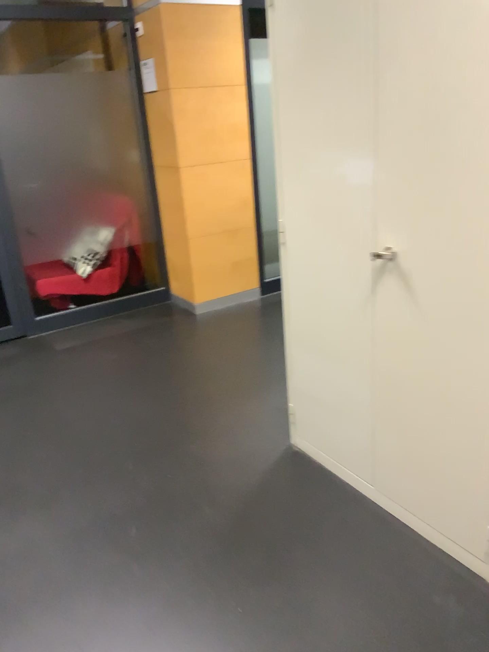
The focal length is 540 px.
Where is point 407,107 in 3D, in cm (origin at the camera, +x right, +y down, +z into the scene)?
(44, -57, 145)

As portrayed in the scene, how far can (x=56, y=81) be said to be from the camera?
3.66 metres

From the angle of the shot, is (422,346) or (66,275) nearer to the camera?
(422,346)

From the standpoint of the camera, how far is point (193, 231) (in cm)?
396

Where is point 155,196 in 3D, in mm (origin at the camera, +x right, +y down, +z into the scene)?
(-681, -949, 4207)

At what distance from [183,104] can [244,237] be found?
109 cm

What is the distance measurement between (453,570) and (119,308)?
3.14 metres

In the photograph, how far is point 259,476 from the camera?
2219mm

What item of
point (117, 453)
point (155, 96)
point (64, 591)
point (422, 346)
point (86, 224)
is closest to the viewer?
point (422, 346)

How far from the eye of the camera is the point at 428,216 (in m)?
1.49

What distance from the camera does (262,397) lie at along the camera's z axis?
9.37ft

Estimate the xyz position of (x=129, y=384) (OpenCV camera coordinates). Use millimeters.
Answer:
(-644, 373, 3086)

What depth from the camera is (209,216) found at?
13.1ft

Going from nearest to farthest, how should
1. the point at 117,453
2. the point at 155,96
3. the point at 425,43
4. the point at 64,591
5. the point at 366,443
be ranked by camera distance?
the point at 425,43 → the point at 64,591 → the point at 366,443 → the point at 117,453 → the point at 155,96

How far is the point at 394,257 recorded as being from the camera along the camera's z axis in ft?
5.36

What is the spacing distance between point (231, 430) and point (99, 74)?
2.77m

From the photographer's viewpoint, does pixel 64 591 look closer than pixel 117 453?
Yes

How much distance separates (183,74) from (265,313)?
1.74m

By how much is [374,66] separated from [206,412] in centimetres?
178

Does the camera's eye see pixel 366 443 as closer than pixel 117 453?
Yes

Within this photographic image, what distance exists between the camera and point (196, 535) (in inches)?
76.0

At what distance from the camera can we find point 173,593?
66.9 inches

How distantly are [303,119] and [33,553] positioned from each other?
176 cm
